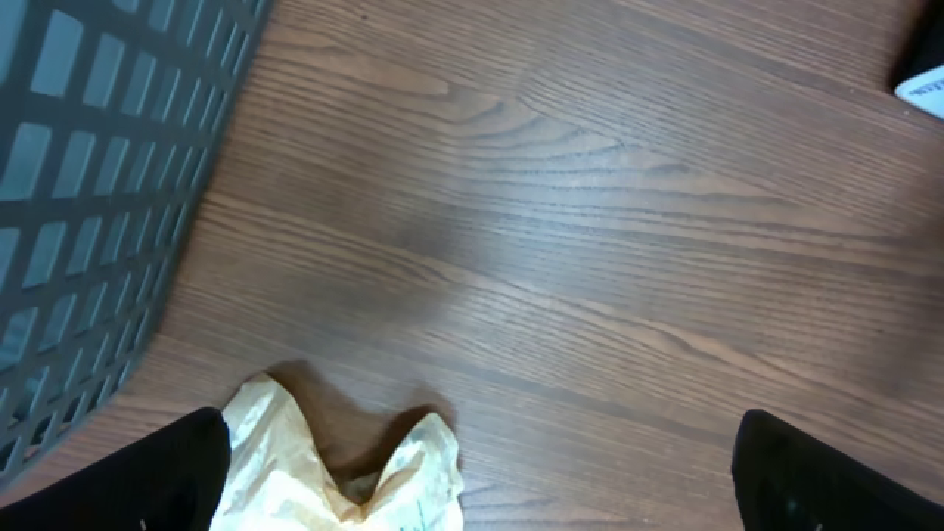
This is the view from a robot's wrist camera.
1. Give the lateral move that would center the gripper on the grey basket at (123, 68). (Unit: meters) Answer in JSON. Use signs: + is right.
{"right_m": -0.136}
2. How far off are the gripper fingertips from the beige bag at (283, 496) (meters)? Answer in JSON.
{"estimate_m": 0.275}
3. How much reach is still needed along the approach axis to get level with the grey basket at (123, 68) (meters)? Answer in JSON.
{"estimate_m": 0.128}
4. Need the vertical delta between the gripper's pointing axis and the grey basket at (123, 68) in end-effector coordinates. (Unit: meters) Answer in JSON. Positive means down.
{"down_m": -0.060}
